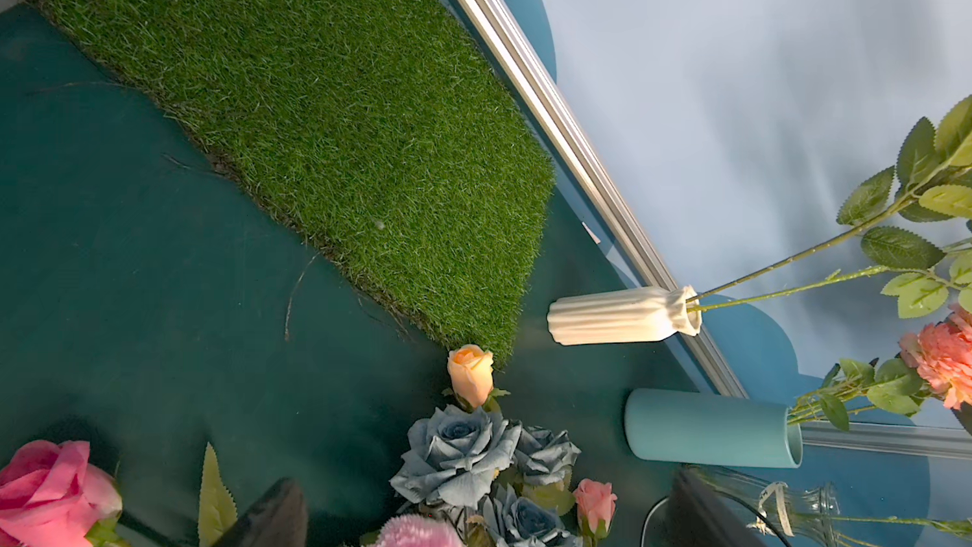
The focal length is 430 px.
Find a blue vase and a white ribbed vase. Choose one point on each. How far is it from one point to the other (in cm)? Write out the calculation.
Blue vase: at (708, 429), depth ≈ 57.0 cm
White ribbed vase: at (643, 313), depth ≈ 47.6 cm
Gap in the image plane ≈ 19.8 cm
Depth gap = 57.0 - 47.6 = 9.4 cm
Total distance = sqrt(gap in the image plane^2 + depth gap^2) = sqrt(19.8^2 + 9.4^2) = 21.9 cm
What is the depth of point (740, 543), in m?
0.075
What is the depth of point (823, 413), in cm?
49.7
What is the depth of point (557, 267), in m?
0.599
